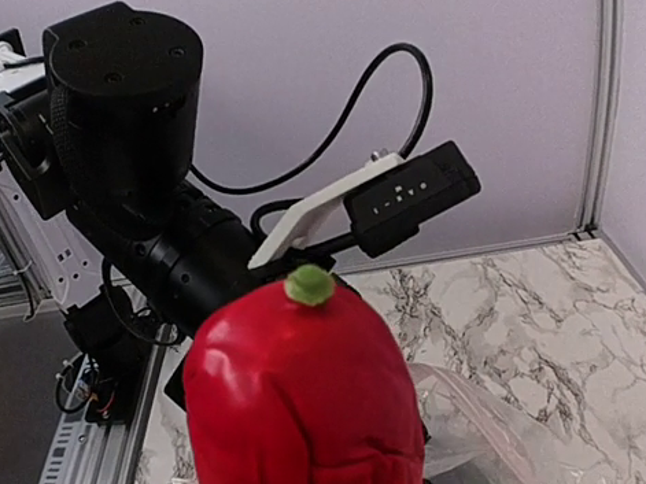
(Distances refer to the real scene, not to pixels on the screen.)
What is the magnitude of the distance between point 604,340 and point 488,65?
1.361 ft

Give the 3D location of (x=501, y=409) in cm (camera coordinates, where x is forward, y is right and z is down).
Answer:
(47.7, 20.0, 18.3)

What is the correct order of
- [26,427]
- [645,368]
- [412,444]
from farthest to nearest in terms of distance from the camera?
1. [26,427]
2. [645,368]
3. [412,444]

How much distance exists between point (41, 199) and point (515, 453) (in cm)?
45.9

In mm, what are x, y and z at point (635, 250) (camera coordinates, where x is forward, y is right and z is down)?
(640, 498, 6)

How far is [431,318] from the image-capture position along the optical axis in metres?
0.615

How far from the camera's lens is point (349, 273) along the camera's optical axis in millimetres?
729

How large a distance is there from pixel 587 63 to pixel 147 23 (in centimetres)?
70.6

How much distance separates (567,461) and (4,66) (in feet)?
2.045

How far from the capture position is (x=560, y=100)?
66.7 cm

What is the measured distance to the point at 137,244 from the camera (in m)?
0.199

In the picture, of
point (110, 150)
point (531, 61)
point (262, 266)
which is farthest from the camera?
point (531, 61)

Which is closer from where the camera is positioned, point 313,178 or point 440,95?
point 440,95

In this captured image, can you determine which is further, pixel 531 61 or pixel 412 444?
pixel 531 61

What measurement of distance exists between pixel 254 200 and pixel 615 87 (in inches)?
23.84

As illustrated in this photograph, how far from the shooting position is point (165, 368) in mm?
605

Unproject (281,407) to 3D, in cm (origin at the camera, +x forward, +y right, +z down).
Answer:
(6.6, -0.6, 2.4)

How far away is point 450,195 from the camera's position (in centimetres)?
17.5

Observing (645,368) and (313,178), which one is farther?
(313,178)

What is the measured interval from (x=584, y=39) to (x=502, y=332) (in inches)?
18.45

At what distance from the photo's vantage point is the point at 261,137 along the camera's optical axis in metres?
0.672

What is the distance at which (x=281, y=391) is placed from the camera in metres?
0.066

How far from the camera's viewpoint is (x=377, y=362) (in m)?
0.075
